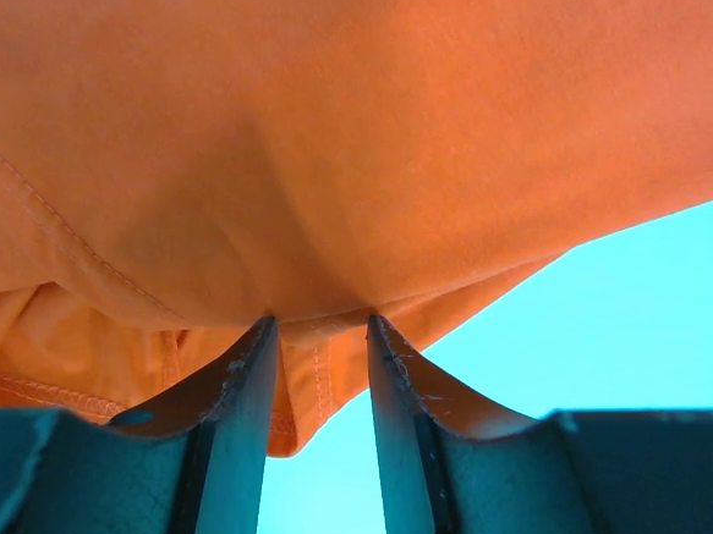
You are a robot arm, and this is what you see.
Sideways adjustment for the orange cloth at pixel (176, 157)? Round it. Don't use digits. Left by four centimetres.
